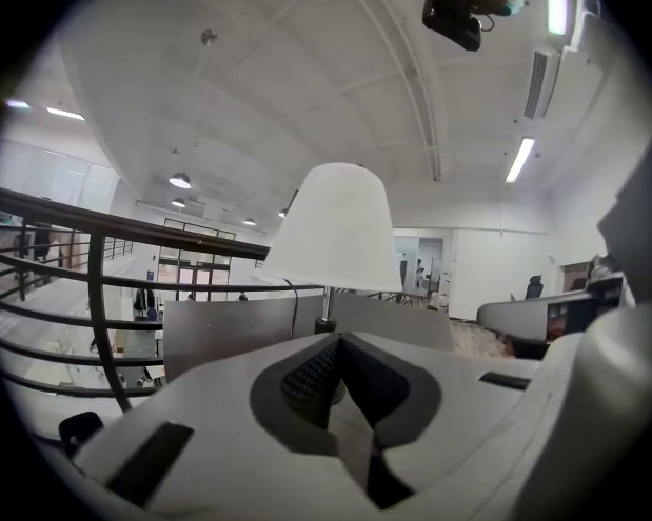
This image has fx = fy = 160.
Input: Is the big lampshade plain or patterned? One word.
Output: Plain
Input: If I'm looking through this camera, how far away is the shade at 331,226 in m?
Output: 0.18 m
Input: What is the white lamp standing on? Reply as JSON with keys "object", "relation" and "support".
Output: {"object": "white lamp", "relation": "on", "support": "white table"}
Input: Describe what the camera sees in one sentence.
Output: A wide fisheye view of a bright, white-walled indoor space, with a white-shaded lamp on a white table, dark curved railings on the left and gripper fingers in the foreground.
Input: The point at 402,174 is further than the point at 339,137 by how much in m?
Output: 0.84 m
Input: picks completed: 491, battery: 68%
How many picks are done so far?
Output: 491 picks have been completed.
